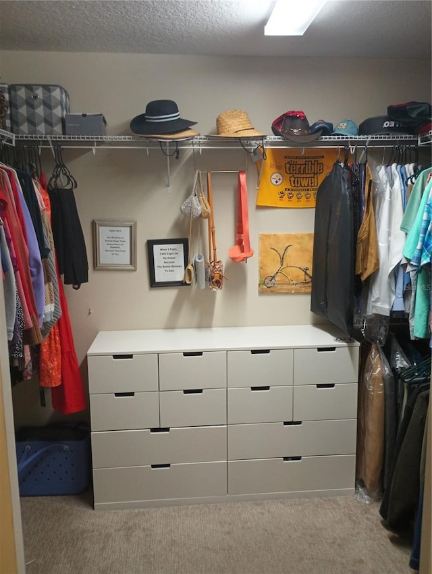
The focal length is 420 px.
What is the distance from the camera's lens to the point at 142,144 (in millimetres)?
2535

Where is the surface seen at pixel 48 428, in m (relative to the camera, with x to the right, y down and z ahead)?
(-1.07, 0.91, 2.69)

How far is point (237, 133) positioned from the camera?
7.65ft

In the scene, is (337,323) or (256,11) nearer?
(256,11)

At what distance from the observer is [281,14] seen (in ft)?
6.47

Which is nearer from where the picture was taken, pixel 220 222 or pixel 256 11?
pixel 256 11

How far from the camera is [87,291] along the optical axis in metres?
2.63

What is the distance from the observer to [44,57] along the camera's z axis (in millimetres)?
2455

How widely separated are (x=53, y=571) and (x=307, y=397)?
151 cm

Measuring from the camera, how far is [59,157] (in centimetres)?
248

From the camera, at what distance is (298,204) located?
2662 millimetres

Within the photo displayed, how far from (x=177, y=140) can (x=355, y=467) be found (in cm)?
213

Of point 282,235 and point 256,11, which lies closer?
point 256,11

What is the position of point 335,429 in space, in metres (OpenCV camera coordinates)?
(0.68, 0.82, 2.41)

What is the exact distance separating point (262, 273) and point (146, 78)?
1.38 m

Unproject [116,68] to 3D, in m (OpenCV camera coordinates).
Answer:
(-0.59, -1.30, 2.50)

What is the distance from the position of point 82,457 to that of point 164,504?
0.55m

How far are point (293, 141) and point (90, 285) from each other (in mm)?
1495

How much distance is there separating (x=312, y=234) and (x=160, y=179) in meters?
1.02

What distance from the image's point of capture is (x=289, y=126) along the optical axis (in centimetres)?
238

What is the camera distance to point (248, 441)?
7.77 feet
